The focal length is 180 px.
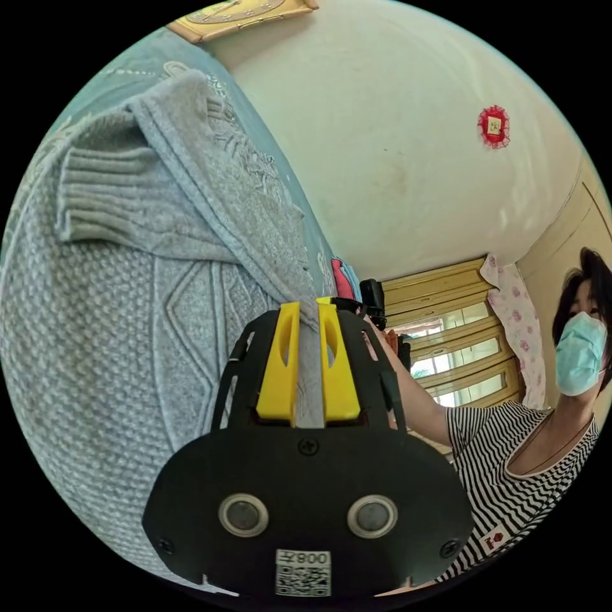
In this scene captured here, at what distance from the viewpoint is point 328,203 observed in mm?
1245

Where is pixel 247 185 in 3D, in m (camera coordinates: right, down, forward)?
(-0.154, -0.323, 0.374)

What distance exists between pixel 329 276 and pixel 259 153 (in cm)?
91.3

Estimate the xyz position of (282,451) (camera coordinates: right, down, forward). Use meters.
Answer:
(-0.008, 0.044, 0.046)

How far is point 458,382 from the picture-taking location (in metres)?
1.846

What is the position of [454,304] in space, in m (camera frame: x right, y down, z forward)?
(2.099, -0.109, 2.048)

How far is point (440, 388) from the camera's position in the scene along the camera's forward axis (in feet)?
6.363

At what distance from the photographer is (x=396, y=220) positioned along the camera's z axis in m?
1.452

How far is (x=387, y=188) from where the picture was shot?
110.7 centimetres

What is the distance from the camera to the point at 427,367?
210.4 cm

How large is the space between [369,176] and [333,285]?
2.842 feet

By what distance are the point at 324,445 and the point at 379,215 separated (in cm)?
174.2

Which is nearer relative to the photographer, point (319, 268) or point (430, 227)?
point (319, 268)

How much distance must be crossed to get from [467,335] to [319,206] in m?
2.548

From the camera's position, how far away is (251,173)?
41.5 centimetres

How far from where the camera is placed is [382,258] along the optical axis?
2.058 meters

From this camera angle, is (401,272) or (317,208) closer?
(317,208)

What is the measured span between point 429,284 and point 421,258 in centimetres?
43.5

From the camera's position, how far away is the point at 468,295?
197.2 cm

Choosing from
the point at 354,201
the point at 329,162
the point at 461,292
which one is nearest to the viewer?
the point at 329,162

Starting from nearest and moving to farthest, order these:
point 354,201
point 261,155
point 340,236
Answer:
point 261,155 → point 354,201 → point 340,236

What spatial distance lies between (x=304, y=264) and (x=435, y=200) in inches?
58.24
